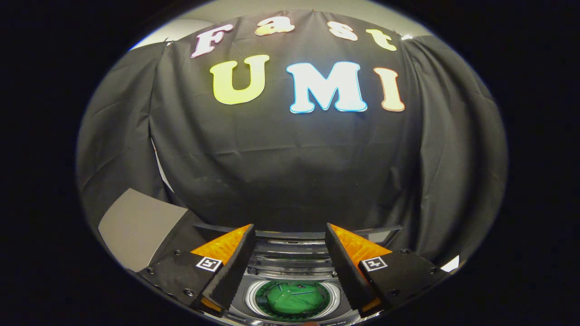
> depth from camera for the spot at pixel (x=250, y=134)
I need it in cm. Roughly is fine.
69 centimeters.
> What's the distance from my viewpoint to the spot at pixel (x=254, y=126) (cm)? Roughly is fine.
68 centimeters.
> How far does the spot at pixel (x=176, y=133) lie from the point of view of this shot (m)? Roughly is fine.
0.62 meters.
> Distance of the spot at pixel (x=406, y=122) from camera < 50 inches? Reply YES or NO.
YES.
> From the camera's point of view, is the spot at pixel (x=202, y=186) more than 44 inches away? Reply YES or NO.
NO.
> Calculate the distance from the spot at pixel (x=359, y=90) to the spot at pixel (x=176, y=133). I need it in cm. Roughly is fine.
100 centimeters.
